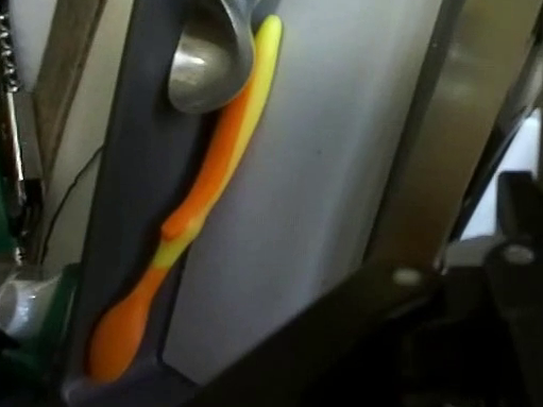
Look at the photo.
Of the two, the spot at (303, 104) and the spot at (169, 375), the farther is the spot at (169, 375).
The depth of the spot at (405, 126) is 293 millimetres.
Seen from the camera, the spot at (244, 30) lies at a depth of 297 millimetres.
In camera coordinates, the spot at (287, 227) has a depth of 337 millimetres.
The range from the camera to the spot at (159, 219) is 354 millimetres.
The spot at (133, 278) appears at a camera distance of 356 millimetres.
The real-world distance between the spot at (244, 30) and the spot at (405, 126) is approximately 70 millimetres.
